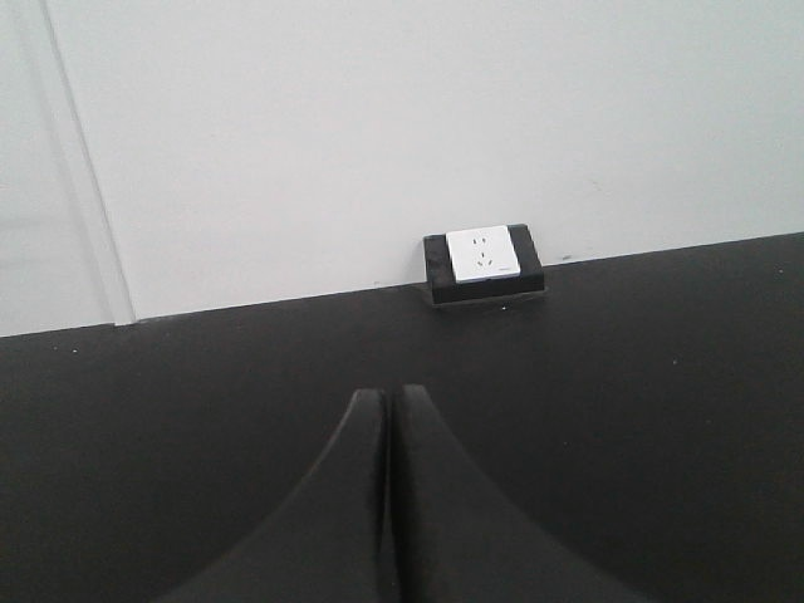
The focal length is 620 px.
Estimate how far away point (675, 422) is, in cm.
50.2
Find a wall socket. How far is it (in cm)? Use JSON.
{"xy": [481, 251], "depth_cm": 82.7}
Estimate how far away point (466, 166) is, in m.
0.837
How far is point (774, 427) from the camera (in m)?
0.482
